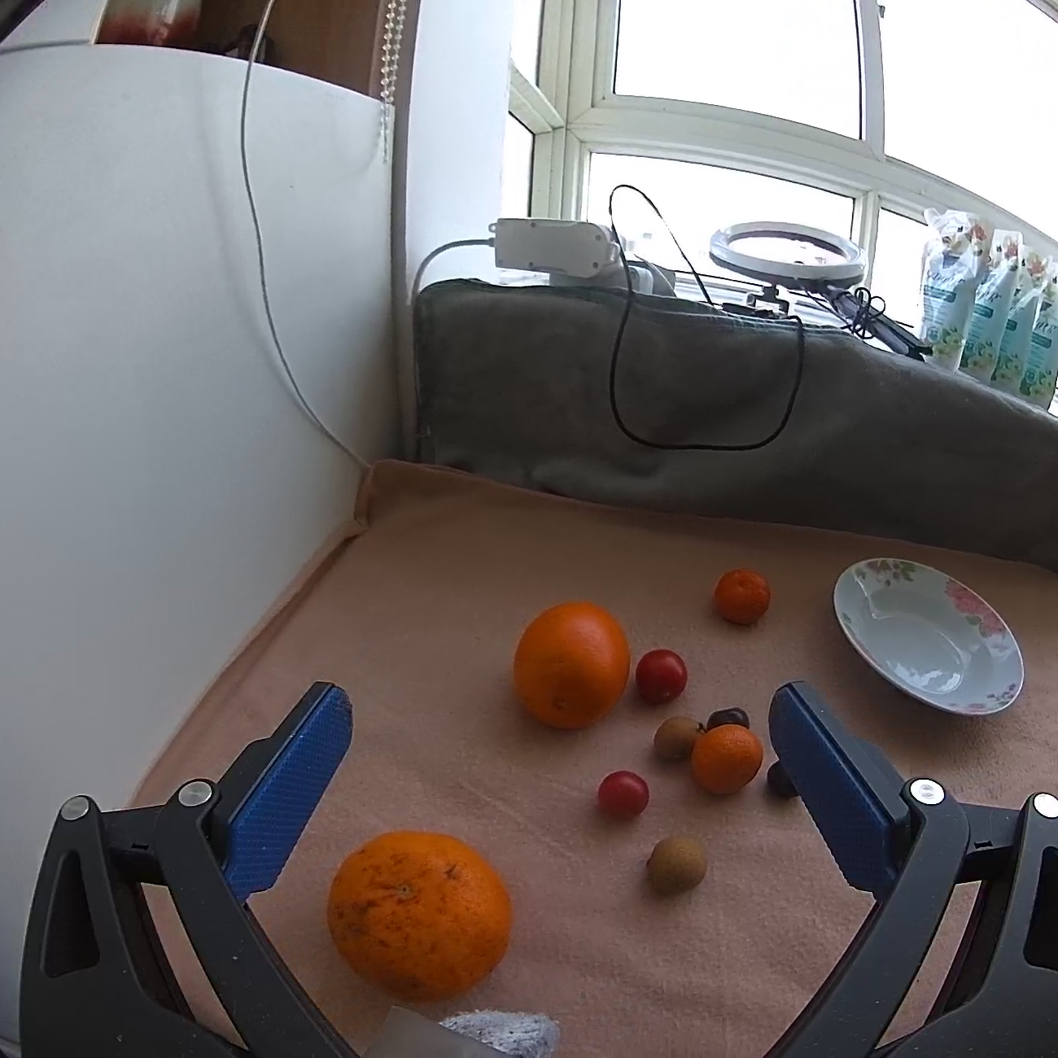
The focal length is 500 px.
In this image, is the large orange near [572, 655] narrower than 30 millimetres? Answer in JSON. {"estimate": false}
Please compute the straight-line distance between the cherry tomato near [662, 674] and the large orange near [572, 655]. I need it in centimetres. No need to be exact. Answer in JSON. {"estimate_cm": 7}
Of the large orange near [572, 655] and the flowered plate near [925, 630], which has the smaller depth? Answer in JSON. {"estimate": "large orange"}
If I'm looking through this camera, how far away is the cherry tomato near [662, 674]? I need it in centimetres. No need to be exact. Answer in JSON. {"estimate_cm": 28}
